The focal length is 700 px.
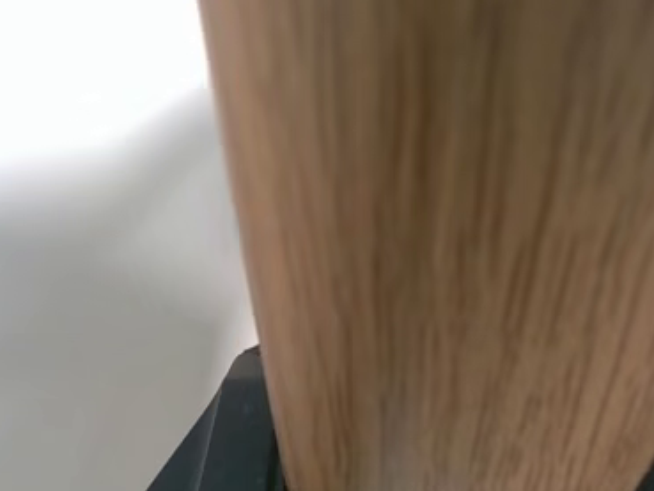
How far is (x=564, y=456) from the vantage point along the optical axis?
0.176 feet

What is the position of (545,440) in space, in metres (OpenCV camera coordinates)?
(0.017, 0.015, 0.053)

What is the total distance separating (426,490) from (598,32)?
3.6cm

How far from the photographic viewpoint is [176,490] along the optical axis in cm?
6.3

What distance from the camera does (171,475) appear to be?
0.06 metres

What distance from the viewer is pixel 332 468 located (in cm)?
5.7

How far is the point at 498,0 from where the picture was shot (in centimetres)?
4.2

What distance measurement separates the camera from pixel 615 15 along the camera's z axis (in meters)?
0.04

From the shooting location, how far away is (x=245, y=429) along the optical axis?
6.7cm

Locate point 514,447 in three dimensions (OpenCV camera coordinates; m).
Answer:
(0.015, 0.016, 0.053)

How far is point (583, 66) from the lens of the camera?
0.04 meters

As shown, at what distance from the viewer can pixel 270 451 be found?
0.07m

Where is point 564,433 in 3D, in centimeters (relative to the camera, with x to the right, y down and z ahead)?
(1.8, 1.5, 5.2)
